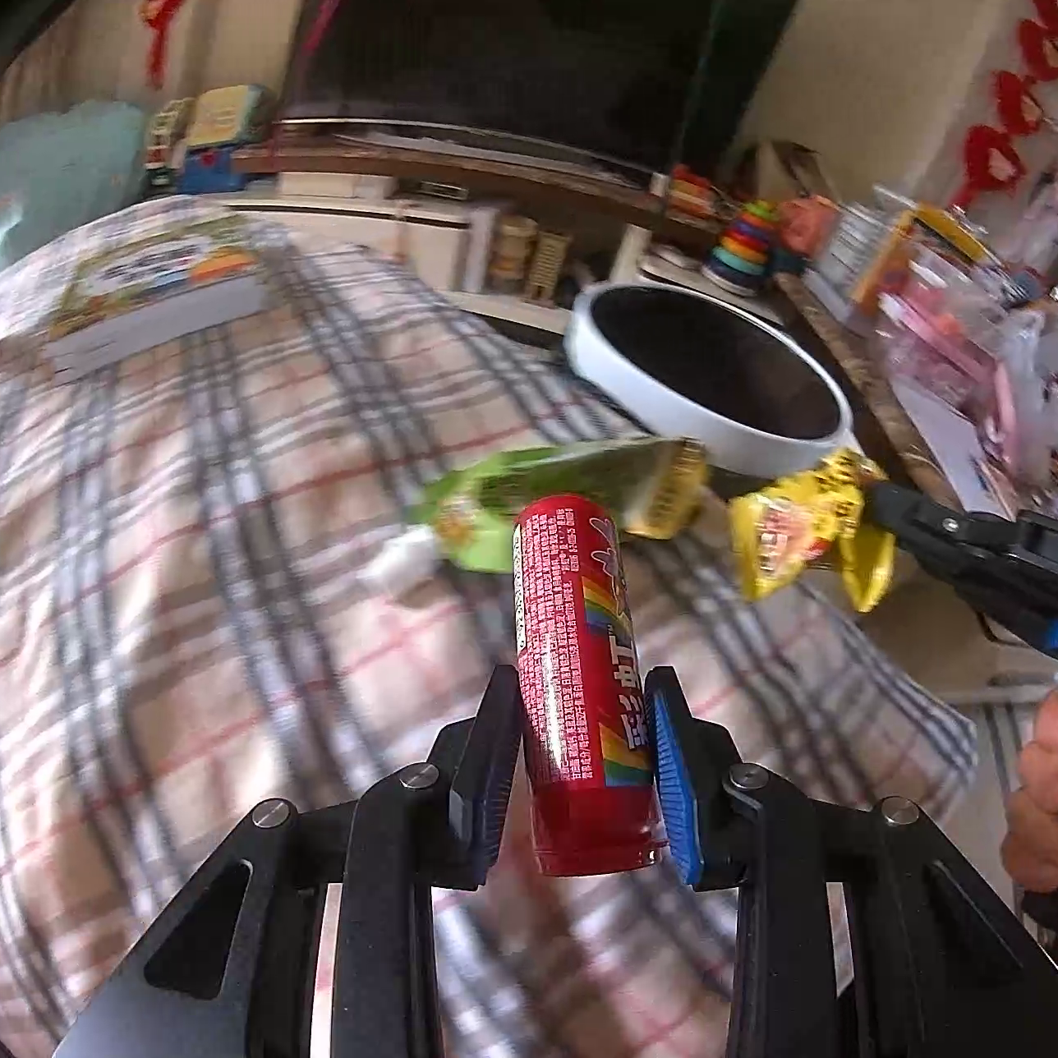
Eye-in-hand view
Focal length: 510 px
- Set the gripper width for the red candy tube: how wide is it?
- 0.025 m
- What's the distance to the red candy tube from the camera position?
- 0.094 m
